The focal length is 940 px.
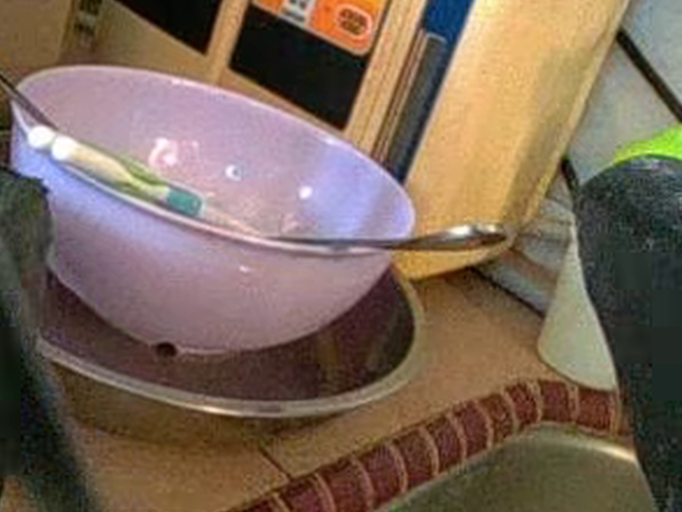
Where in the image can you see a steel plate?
(244, 383)

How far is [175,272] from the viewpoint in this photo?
27.0 centimetres

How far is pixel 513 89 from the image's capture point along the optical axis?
37.5 cm

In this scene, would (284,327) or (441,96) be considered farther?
(441,96)

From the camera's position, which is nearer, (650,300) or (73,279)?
(650,300)

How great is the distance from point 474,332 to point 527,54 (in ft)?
0.40

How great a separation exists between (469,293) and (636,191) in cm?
35.9

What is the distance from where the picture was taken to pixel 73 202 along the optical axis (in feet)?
0.86

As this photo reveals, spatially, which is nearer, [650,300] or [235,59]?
[650,300]

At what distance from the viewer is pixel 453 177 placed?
378 millimetres

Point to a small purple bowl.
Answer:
(216, 193)

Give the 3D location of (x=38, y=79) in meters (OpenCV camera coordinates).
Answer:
(-0.110, -0.063, 0.322)

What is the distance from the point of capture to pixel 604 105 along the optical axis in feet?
1.59

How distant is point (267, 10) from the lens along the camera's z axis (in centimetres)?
39.7

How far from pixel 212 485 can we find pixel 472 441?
0.12 meters

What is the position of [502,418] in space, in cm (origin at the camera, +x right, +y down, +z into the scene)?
(6.0, 6.1, 37.3)

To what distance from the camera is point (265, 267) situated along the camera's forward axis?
10.91 inches

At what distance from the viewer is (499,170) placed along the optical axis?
0.40 metres

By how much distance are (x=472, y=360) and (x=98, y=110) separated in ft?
0.60
